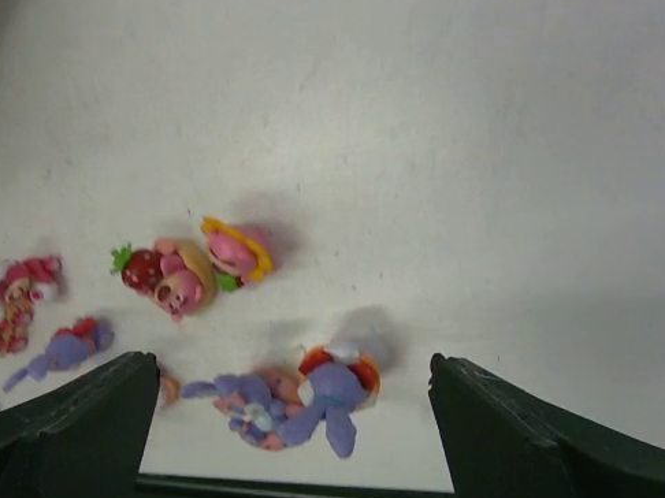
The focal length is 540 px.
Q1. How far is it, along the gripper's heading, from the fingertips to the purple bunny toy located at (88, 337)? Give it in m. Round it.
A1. approximately 0.15 m

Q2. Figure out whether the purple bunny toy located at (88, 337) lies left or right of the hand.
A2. left

